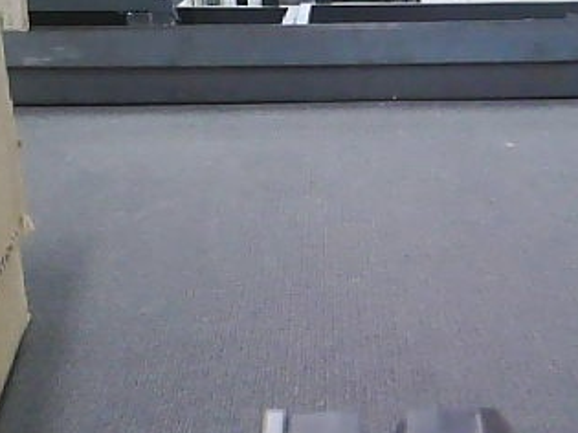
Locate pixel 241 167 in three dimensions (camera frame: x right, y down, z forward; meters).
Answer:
(-0.040, -0.041, 0.768)

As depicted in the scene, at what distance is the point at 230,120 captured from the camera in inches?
35.72

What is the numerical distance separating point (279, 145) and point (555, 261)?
32.7 centimetres

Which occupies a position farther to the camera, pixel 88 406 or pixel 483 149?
pixel 483 149

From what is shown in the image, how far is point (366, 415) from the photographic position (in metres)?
0.42

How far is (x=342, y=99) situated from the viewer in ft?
3.16

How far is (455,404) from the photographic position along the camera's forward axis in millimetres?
423

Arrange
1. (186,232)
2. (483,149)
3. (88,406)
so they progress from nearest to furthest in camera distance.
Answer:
(88,406) → (186,232) → (483,149)

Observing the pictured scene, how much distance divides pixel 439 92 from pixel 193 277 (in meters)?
0.47

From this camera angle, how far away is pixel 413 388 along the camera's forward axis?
0.44 meters

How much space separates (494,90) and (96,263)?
1.702 ft

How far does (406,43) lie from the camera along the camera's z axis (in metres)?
0.94

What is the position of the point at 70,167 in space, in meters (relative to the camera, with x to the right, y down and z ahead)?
(-0.183, -0.041, 0.786)

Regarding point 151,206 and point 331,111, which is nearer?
point 151,206

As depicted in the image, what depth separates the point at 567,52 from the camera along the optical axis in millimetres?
936

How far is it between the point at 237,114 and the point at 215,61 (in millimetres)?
66

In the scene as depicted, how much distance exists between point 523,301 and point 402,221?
0.15 meters

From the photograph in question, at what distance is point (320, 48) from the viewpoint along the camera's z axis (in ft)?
3.10

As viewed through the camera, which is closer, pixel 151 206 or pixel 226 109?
pixel 151 206

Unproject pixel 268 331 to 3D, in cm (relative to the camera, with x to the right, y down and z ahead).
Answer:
(-1.1, 6.3, 49.9)

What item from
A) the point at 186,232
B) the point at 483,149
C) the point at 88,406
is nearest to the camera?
the point at 88,406

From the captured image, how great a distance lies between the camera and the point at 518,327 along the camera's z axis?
1.600ft

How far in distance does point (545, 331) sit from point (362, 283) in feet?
0.39
